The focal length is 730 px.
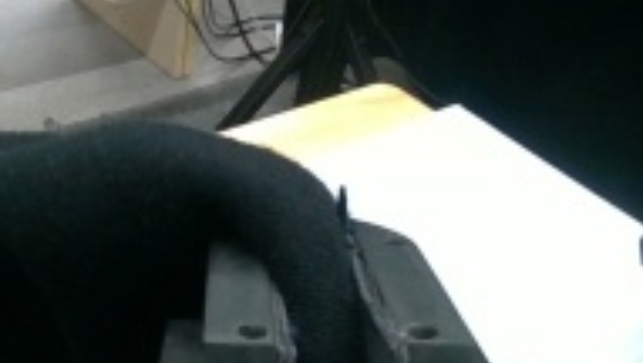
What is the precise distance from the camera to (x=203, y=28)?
2016 millimetres

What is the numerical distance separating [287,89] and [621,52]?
0.97 meters

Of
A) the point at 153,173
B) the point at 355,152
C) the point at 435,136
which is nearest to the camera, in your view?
the point at 153,173

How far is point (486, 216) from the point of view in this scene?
71.0 cm

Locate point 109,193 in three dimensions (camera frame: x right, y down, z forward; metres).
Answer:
(-0.029, 0.002, 0.097)

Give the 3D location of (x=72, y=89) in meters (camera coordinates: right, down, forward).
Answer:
(-0.654, -0.243, 1.873)

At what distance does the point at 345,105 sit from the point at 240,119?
0.95 metres

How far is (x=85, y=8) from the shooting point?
7.361 feet

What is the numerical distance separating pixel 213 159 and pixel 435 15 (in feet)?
5.14

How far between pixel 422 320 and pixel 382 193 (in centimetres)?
62.3

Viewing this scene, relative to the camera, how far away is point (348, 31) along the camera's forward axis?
1770 millimetres

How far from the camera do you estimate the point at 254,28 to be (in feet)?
7.39

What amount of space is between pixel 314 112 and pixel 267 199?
73.8cm

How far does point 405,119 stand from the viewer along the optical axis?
855 mm

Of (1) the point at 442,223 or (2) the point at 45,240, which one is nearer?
(2) the point at 45,240

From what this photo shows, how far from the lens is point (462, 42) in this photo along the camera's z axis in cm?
156.8

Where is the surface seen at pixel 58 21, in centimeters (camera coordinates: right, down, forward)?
(-78.8, -47.9, 214.8)

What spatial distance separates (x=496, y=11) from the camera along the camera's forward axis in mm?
1481

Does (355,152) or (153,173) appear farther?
(355,152)

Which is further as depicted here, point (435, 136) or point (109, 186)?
point (435, 136)

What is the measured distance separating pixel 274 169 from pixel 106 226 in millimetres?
25

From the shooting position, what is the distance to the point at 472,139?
82.4 centimetres

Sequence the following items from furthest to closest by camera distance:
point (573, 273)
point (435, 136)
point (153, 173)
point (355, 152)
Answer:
point (435, 136) → point (355, 152) → point (573, 273) → point (153, 173)
